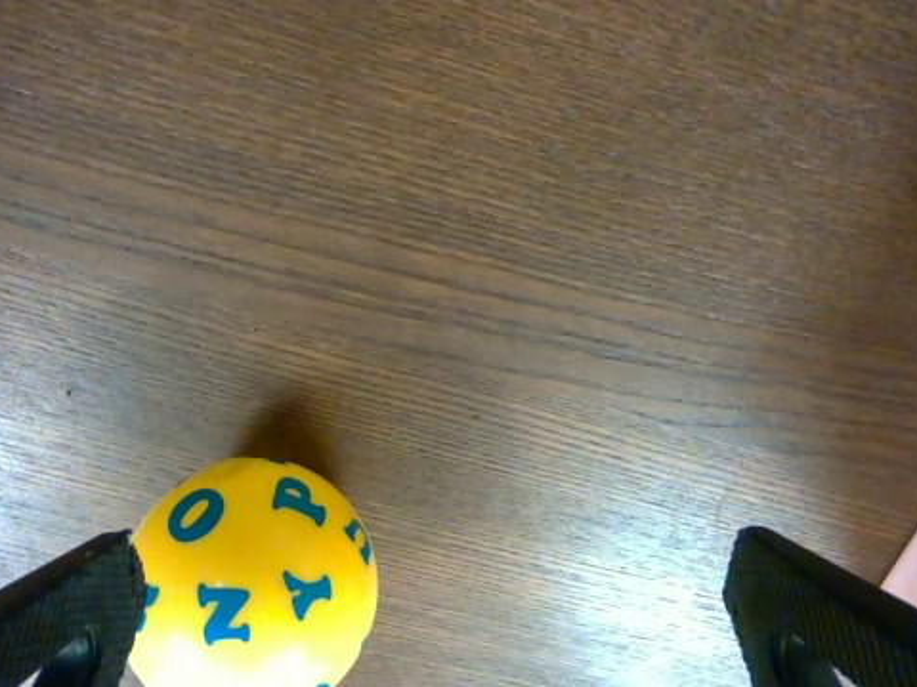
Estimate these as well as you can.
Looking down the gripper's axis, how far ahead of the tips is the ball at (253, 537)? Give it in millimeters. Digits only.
37
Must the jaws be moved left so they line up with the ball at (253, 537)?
yes
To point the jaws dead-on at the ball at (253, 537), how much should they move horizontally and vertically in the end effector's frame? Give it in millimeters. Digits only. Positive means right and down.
[-42, 30]
